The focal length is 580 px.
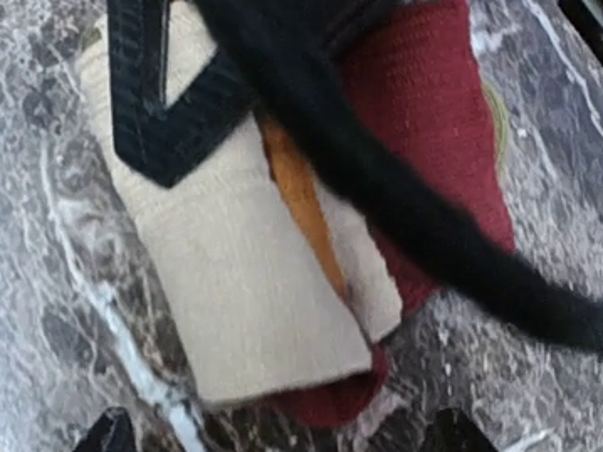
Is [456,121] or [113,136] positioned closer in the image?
[113,136]

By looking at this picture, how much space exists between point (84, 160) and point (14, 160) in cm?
1.7

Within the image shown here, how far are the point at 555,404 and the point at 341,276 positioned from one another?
3.48 inches

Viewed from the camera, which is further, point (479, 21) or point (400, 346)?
point (479, 21)

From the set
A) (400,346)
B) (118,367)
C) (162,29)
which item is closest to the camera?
(162,29)

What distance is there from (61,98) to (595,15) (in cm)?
11.8

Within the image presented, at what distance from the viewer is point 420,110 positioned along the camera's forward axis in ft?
0.45

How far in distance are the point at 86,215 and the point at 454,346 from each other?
10.3cm

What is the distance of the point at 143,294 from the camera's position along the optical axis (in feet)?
0.43

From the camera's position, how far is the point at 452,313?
0.511 feet

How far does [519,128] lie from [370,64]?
64mm

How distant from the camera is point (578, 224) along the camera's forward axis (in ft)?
0.57

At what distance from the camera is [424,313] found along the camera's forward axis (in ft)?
0.50

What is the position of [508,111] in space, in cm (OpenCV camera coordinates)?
(6.5, -3.6, 17.2)

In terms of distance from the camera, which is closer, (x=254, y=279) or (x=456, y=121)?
(x=254, y=279)

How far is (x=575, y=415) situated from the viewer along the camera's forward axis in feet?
0.54

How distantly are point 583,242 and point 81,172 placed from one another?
0.503 ft

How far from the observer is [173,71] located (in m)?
0.11

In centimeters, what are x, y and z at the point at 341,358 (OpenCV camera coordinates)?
(0.8, 2.6, 11.0)

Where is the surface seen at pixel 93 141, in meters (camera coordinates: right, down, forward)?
(-0.050, -0.020, 0.132)

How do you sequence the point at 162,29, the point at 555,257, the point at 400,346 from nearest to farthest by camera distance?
the point at 162,29 → the point at 400,346 → the point at 555,257

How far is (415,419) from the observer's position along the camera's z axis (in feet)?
0.49

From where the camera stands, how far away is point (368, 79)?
13.7 cm
